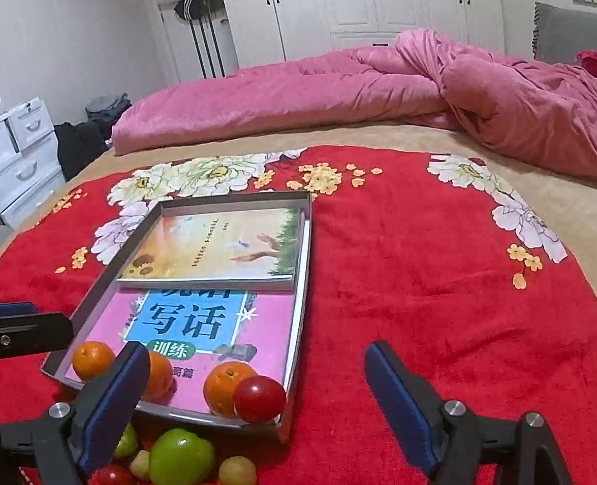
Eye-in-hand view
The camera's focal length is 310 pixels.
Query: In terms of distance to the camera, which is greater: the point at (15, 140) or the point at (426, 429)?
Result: point at (15, 140)
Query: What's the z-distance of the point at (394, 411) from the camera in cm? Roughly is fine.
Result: 8
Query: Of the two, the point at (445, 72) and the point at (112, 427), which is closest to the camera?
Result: point at (112, 427)
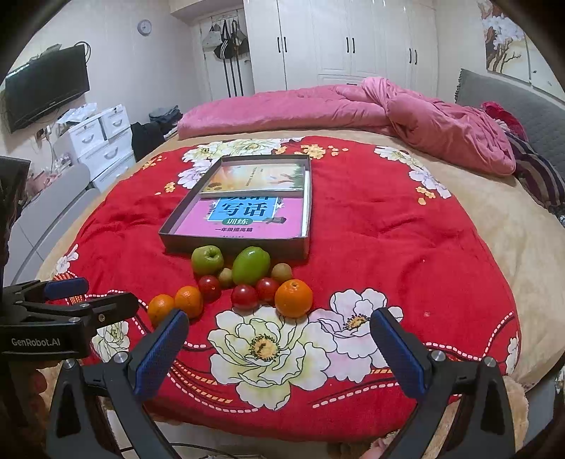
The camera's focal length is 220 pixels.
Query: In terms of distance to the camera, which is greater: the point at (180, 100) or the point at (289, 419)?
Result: point at (180, 100)
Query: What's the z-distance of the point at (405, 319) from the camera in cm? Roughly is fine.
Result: 20
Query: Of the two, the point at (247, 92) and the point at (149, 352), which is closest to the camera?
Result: point at (149, 352)
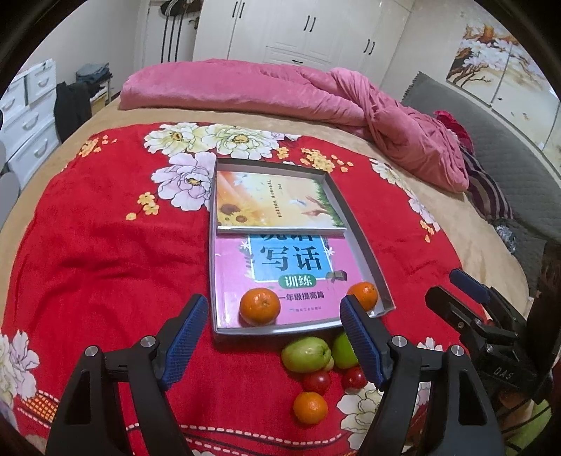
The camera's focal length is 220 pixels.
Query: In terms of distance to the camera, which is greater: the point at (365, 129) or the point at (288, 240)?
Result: point at (365, 129)
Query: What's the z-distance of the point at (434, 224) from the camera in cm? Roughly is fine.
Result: 45
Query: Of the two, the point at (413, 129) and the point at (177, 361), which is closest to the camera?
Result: point at (177, 361)
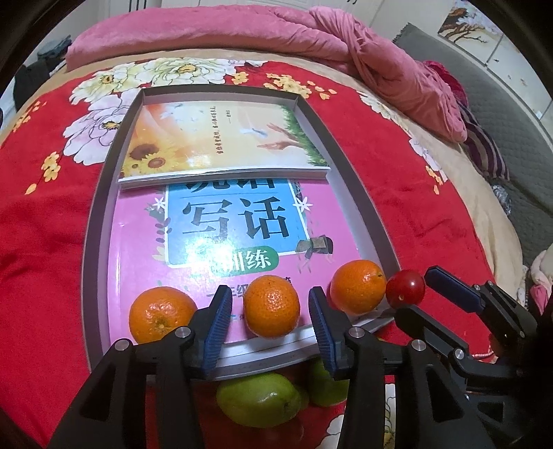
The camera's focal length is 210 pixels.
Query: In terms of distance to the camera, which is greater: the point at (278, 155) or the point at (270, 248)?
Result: point at (278, 155)
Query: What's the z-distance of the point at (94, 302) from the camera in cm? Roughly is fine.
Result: 9
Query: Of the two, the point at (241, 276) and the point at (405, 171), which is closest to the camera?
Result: point at (241, 276)
